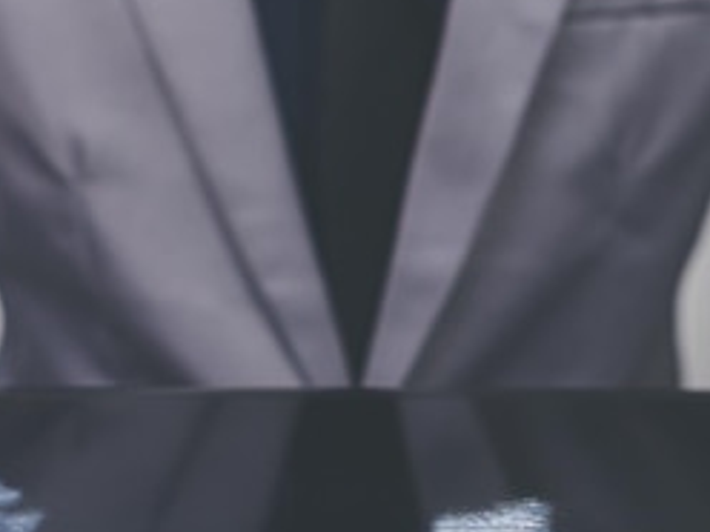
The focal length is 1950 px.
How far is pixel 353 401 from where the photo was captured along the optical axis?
0.73 metres

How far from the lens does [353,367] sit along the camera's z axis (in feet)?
3.56

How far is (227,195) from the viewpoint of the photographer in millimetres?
1057

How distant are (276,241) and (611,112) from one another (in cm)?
21

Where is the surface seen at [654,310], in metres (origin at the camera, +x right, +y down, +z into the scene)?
(0.18, 0.03, 1.16)

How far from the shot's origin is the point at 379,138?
110cm

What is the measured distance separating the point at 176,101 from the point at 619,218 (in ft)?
0.88

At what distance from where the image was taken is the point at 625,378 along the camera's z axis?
3.79ft

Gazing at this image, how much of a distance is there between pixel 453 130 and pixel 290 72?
11 cm

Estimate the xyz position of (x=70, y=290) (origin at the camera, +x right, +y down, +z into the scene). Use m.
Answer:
(-0.16, 0.01, 1.12)

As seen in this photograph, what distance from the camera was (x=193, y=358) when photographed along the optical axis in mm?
1063

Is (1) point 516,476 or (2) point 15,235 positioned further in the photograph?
(2) point 15,235

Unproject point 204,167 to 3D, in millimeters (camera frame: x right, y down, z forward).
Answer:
(-82, -54, 1061)

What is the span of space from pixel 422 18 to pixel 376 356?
198mm

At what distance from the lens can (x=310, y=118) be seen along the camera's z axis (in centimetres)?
111

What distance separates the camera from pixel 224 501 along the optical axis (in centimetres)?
61

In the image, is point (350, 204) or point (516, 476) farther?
point (350, 204)

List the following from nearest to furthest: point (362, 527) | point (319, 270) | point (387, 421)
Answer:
point (362, 527), point (387, 421), point (319, 270)

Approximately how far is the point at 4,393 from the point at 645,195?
1.69ft

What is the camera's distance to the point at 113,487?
617 millimetres

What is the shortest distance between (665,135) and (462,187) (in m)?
0.15

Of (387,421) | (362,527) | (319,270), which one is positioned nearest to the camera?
(362,527)

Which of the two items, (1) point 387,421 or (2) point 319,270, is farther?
(2) point 319,270
